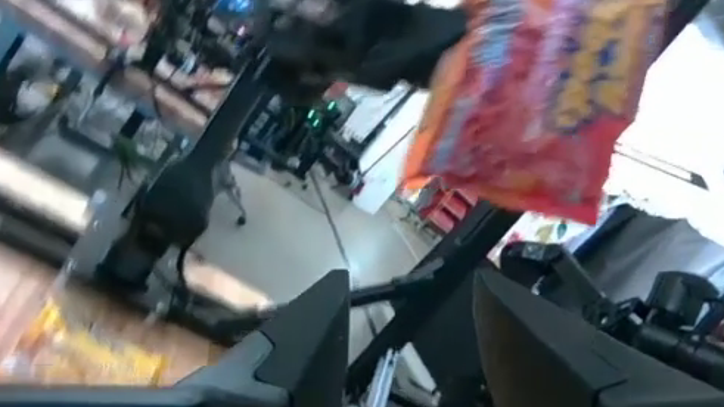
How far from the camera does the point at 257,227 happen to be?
3456 millimetres

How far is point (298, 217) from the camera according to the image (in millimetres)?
4260

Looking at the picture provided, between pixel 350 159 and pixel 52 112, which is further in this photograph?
pixel 52 112

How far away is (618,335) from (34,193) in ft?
2.65

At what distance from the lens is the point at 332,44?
292 millimetres

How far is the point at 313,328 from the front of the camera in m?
0.07

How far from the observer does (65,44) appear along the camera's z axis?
4.467ft

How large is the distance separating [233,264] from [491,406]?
2.16m

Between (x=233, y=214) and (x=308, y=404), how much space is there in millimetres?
3395

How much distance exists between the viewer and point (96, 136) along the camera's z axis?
95.60 inches

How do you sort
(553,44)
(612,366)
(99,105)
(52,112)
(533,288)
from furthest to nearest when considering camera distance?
(99,105), (52,112), (533,288), (553,44), (612,366)

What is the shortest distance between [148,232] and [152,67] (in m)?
1.11

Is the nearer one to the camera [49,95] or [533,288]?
[533,288]

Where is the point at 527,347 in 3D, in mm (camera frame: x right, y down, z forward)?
(27, 24, 77)

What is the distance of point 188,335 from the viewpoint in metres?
0.60

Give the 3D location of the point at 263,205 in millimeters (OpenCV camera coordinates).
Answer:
(-793, 19, 3872)

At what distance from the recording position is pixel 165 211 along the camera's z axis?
0.54 meters

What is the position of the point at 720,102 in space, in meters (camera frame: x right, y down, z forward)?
(2.491, -0.703, 3.230)

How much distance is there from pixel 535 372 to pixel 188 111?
61.44 inches

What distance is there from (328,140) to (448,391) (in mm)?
1072

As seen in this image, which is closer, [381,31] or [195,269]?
[381,31]

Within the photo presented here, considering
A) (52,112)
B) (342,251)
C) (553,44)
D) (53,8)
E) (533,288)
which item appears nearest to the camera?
(553,44)

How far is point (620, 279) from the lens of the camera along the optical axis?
2222 millimetres
